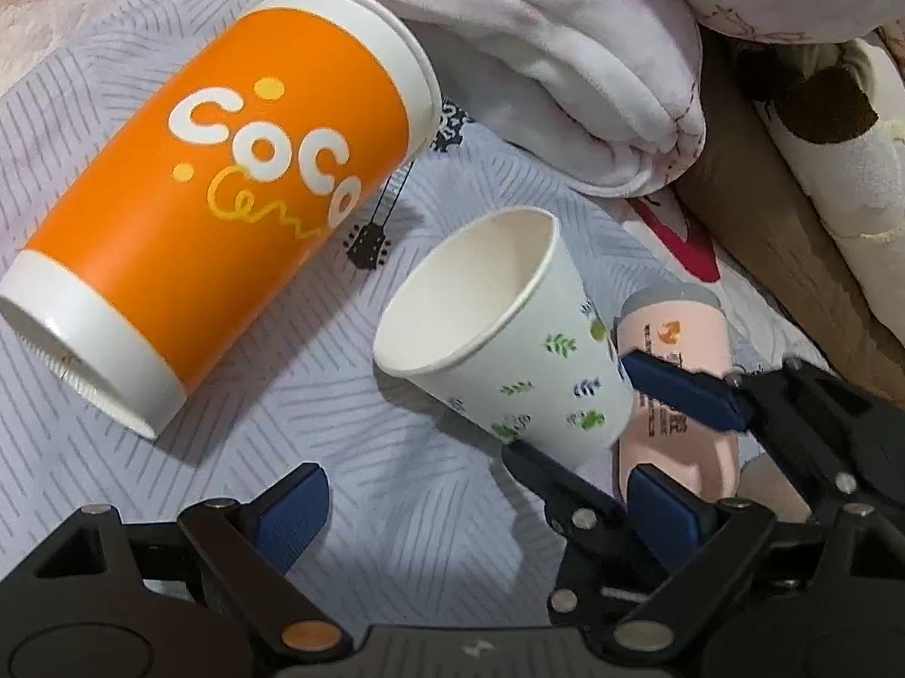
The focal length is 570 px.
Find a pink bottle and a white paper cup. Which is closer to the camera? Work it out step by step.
Pink bottle: at (679, 322), depth ~ 26.5 cm
White paper cup: at (494, 326), depth ~ 15.7 cm
Comparison: 15.7 < 26.5
Answer: white paper cup
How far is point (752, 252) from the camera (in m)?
0.502
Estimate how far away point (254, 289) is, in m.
0.137
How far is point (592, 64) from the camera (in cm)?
26.2
